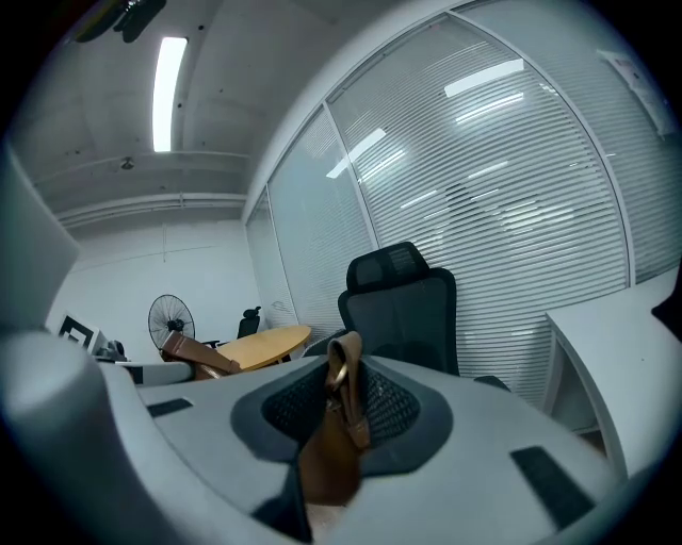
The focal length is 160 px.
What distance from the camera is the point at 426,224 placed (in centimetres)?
61.8

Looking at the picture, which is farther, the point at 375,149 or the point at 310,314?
the point at 310,314

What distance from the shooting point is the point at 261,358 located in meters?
0.82

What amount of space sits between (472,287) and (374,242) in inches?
19.31

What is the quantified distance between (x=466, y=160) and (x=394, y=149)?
0.33 metres

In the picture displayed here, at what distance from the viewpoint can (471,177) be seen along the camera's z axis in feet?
1.50

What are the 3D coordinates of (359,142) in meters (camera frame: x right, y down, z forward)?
(0.090, -0.739, 0.759)

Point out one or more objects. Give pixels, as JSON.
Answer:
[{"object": "bag", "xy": [339, 426]}]

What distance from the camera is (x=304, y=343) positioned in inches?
40.08

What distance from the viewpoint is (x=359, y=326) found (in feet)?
2.36

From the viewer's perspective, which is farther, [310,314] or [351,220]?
[310,314]

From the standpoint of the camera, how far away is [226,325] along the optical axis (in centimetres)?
190.6

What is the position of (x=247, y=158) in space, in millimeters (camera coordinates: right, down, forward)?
(-1390, -1671, 1842)

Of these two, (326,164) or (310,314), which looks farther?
(310,314)

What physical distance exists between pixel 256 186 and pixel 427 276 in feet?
7.03

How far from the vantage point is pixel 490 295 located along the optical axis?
47.8 centimetres

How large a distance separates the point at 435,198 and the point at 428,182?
0.248ft

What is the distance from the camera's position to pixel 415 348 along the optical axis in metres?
0.58
